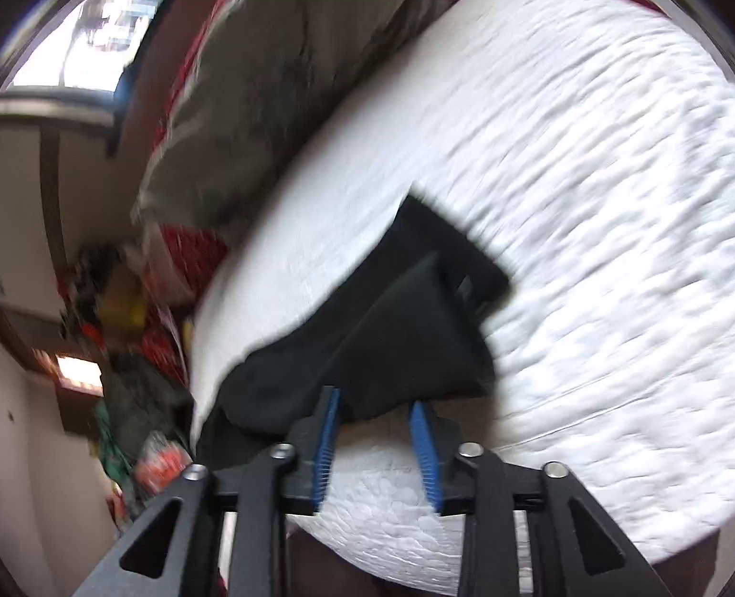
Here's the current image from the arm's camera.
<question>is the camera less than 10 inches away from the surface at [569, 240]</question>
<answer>yes</answer>
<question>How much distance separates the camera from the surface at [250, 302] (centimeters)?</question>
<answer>44.0 centimeters</answer>
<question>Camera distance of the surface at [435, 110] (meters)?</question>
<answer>0.230 meters</answer>
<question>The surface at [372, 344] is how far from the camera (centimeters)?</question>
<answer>15.8 centimeters</answer>
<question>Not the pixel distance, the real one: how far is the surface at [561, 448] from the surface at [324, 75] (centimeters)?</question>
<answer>49.1 centimeters</answer>
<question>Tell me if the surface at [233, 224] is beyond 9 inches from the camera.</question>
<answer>yes</answer>
